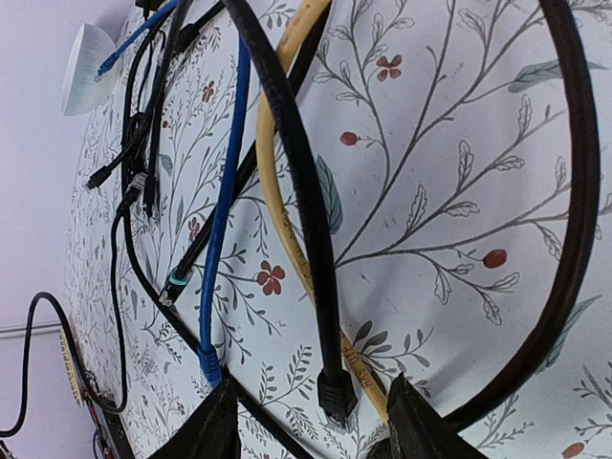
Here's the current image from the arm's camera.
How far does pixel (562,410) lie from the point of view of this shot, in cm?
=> 7.4 centimetres
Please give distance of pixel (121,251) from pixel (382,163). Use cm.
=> 29.7 centimetres
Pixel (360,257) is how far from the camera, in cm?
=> 12.6 centimetres
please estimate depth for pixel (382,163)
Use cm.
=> 11.8 centimetres
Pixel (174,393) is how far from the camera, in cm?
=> 24.4 centimetres
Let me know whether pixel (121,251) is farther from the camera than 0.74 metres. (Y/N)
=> N
